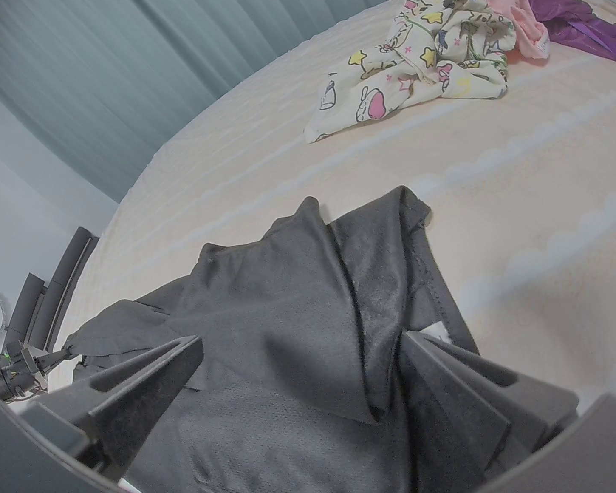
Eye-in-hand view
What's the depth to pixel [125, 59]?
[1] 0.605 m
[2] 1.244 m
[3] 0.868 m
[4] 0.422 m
3
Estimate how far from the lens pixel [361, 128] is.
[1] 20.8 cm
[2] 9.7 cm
1
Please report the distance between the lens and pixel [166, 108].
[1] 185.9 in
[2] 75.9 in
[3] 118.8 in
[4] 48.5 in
4
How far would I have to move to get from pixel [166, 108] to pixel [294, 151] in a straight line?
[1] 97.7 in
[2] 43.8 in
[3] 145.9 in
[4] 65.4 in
4
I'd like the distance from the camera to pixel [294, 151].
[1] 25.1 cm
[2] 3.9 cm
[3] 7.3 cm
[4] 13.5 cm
1
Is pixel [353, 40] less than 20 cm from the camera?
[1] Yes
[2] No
2
